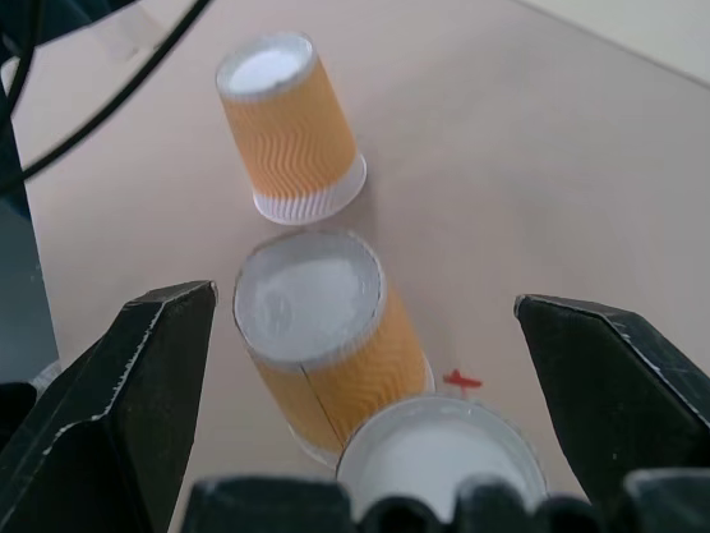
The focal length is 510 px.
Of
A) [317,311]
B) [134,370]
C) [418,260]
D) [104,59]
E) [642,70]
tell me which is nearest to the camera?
[134,370]

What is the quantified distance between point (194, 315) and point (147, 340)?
0.022m

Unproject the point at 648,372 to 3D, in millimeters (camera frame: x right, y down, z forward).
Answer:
(38, 14, 67)

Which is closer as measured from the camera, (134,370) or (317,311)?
(134,370)

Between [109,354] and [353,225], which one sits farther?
[353,225]

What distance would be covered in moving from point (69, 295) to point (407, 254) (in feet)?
0.666

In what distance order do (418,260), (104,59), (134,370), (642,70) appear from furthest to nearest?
(104,59) → (642,70) → (418,260) → (134,370)

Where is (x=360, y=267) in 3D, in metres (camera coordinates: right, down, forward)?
(0.002, 0.000, 0.160)

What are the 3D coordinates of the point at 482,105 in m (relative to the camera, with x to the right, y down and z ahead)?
(0.082, -0.104, 0.330)

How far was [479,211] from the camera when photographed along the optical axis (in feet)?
0.908

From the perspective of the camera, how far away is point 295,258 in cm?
16.5

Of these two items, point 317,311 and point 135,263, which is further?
point 135,263

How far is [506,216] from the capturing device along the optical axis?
271 mm

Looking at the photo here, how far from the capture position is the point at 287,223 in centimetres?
28.6

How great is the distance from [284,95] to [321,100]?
0.020m

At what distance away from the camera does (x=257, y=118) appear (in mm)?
238

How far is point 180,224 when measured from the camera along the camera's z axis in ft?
1.028

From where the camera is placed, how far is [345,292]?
155mm

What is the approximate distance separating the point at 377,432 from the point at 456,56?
1.033ft

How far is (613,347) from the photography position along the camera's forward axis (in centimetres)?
7.4

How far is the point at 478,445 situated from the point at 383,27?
0.374 meters

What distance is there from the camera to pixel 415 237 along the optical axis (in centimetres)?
27.4

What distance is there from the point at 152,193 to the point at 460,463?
288 millimetres
